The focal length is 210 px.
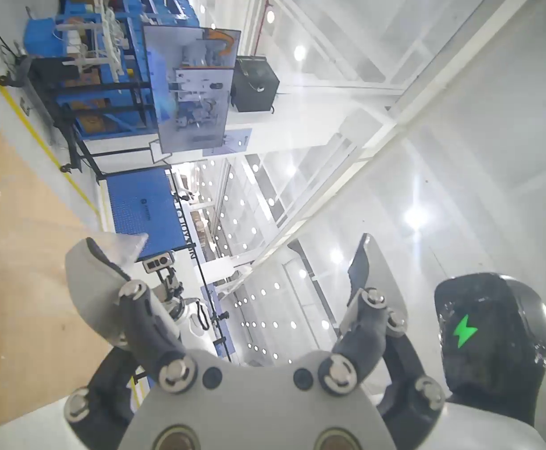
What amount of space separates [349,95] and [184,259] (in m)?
4.28

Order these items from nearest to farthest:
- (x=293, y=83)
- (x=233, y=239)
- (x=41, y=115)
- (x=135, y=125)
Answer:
1. (x=41, y=115)
2. (x=135, y=125)
3. (x=293, y=83)
4. (x=233, y=239)

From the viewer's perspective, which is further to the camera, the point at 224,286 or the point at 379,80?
the point at 224,286

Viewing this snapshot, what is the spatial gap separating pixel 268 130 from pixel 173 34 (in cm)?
225.7

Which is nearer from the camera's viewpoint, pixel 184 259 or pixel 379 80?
pixel 184 259

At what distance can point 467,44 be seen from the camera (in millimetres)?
3367

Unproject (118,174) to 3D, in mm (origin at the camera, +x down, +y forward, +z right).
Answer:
(-791, 3152, -2424)

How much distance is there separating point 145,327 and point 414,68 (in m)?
5.81

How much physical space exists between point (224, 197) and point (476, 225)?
6.10 m

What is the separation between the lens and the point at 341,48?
4.23 meters

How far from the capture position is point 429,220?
455.1cm

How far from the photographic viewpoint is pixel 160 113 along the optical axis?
2099mm

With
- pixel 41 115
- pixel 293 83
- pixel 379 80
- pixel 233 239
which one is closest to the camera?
pixel 41 115

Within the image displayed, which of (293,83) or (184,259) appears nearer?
(184,259)

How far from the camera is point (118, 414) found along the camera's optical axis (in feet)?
0.20

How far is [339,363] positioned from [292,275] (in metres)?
7.23

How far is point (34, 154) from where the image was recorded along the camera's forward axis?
4.880 feet

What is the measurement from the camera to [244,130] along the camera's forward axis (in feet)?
11.41

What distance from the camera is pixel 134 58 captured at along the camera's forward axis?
245.9 centimetres

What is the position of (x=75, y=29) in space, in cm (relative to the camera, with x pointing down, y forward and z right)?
(-208.1, 189.6, -206.8)

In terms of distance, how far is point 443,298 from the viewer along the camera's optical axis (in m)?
0.45

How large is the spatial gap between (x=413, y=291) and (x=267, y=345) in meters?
5.35

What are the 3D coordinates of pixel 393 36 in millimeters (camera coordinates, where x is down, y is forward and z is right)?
(-3632, 4019, 2336)
